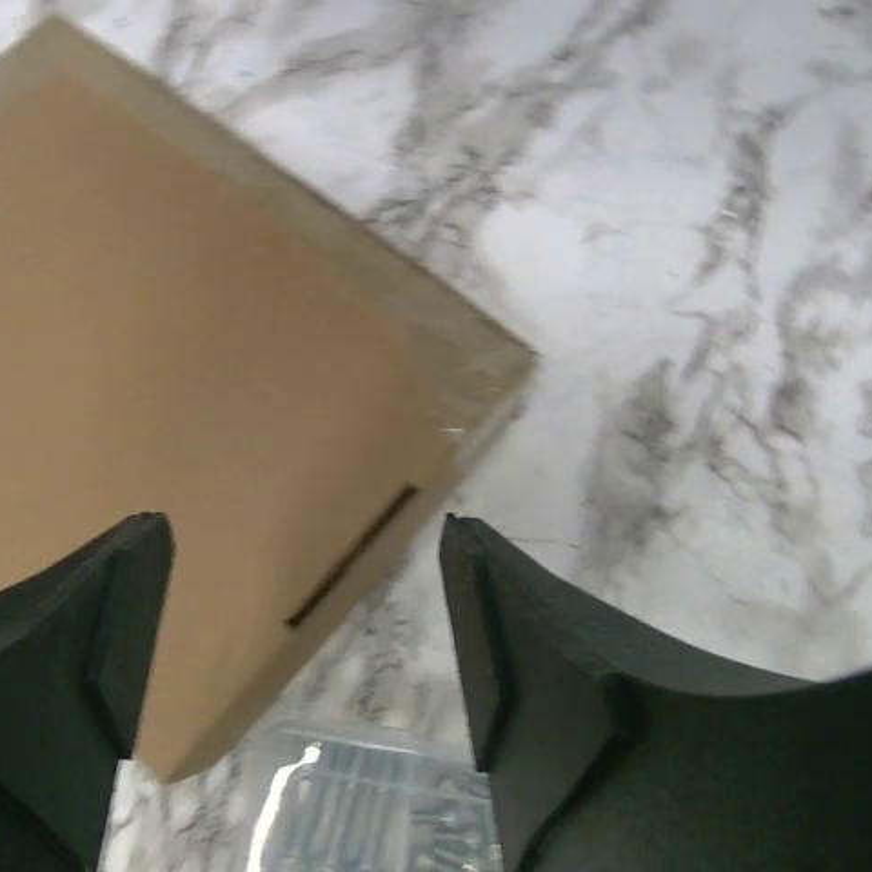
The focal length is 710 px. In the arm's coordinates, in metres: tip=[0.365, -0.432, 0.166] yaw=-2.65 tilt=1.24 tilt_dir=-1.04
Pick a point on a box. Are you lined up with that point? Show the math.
Box: pixel (73, 317)
Spot straight below the gripper: (349, 603)
Error right in the image ≈ -0.099 m
Error up in the image ≈ 0.102 m
Image right, in the arm's axes = (cos(yaw), sin(yaw)) = (cos(-2.65), sin(-2.65)) = (-0.882, -0.472)
Image up, in the arm's axes = (-sin(yaw), cos(yaw)) = (0.472, -0.882)
Move = error right · image right + error up · image up = -0.099 · (-0.882, -0.472) + 0.102 · (0.472, -0.882) = (0.135, -0.043) m
Goal = tip + move = (0.365, -0.432) + (0.135, -0.043) = (0.500, -0.475) m
Length of the move = √(0.135² + (-0.043)²) = 0.142 m
Lined up (within 0.02 m)? 0.142 ≥ 0.02, so no
